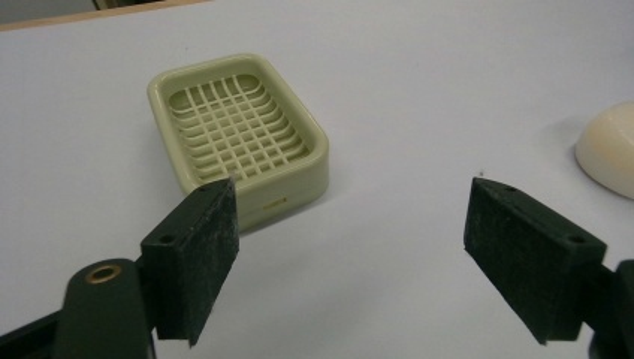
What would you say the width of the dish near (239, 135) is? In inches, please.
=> ~3.3 inches
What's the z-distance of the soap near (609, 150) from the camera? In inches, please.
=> ~7.9 inches
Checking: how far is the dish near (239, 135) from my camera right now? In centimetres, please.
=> ~20.8 centimetres
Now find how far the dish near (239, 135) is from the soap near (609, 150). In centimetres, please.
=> ~23.1 centimetres
